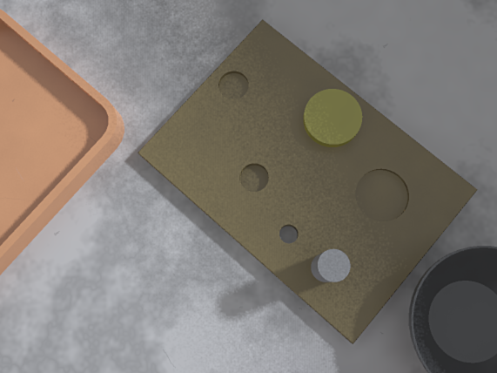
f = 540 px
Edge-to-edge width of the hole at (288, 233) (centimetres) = 1.1
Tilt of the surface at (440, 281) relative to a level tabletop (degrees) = 43
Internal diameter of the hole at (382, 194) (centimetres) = 3.2
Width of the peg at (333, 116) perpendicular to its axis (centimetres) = 3.6
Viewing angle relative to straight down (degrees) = 10
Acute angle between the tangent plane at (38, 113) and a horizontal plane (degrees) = 0
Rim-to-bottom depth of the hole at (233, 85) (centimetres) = 0.4
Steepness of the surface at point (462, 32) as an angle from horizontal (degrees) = 0
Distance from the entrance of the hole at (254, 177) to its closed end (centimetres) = 0.6
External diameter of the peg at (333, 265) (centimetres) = 1.7
